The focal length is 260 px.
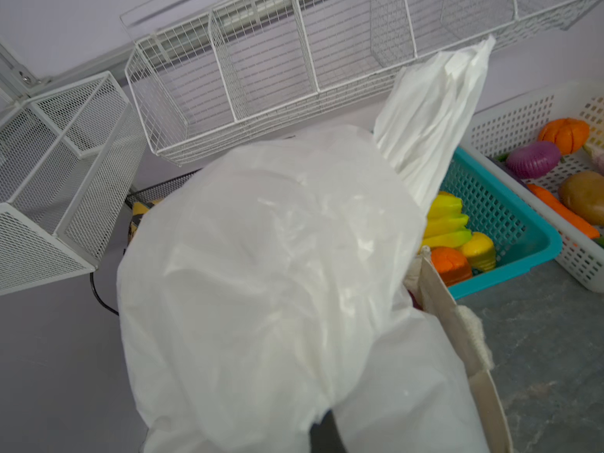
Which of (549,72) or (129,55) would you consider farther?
(549,72)

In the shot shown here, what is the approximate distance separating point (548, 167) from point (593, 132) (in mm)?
119

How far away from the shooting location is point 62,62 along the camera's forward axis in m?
0.380

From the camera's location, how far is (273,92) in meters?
0.463

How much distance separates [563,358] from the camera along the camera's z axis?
1.218 feet

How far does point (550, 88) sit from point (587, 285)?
0.348m

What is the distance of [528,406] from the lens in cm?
35.2

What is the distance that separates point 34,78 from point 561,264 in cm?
86.7

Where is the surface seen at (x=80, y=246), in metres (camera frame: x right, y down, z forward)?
(-0.234, 0.020, 0.262)

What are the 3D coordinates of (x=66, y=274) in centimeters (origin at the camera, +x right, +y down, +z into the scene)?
(-25.7, 4.9, 26.9)

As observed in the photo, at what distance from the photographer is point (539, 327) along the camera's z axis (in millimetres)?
397

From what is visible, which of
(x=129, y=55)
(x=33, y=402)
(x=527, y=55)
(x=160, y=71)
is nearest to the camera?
(x=33, y=402)

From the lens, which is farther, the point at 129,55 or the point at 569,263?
the point at 569,263

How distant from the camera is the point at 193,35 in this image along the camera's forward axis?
0.372m

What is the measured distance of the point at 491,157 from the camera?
1.862 feet

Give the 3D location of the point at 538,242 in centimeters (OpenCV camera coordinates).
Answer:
(32.0, 2.0, 37.5)

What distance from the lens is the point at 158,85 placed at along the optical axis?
0.418m

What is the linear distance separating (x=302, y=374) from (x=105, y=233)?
0.328 meters

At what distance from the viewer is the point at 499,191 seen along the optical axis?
418 mm

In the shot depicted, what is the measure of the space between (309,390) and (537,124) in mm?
709

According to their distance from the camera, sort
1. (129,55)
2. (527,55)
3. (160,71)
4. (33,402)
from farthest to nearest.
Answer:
(527,55) > (160,71) > (129,55) > (33,402)
